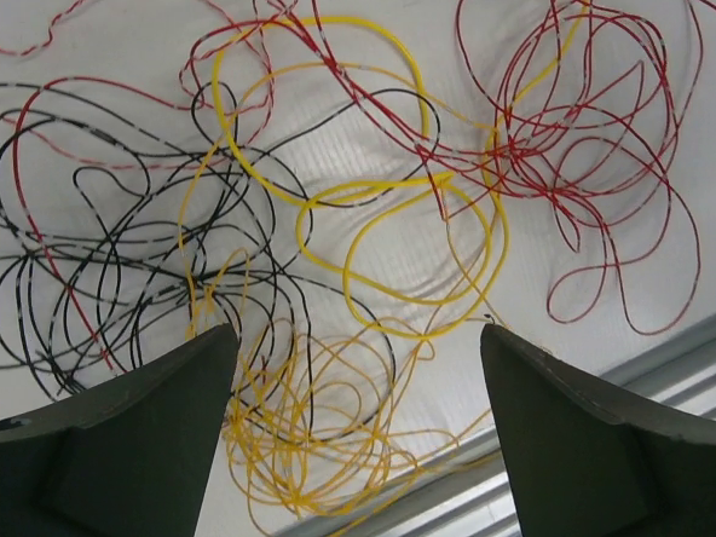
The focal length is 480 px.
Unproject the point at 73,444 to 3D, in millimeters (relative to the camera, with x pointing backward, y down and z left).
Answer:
(-67, 25, 41)

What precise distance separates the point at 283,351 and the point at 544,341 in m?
0.18

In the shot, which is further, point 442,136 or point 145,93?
point 442,136

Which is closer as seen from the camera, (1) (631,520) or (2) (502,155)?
(1) (631,520)

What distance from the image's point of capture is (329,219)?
271 mm

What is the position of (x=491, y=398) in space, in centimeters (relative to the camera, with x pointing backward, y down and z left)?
(-13.9, 3.9, -3.9)

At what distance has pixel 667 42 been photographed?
288mm

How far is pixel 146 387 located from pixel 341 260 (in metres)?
0.19

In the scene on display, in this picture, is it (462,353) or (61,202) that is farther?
(462,353)

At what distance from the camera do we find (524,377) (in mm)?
110

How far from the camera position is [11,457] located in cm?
5.5

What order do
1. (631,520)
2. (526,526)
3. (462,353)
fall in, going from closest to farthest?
(631,520)
(526,526)
(462,353)

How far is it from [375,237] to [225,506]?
19.7 centimetres

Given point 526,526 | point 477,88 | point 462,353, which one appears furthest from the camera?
point 462,353

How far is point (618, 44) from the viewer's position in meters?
0.28

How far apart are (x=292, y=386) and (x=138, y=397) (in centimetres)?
20.7

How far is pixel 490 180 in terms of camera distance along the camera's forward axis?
0.937ft

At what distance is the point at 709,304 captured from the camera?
339mm

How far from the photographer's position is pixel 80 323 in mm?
255

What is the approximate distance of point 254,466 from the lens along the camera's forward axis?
295 millimetres

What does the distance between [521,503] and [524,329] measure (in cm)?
21.5

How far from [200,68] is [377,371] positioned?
200mm

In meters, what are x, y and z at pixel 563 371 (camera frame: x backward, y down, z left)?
(-0.100, 0.022, -0.043)
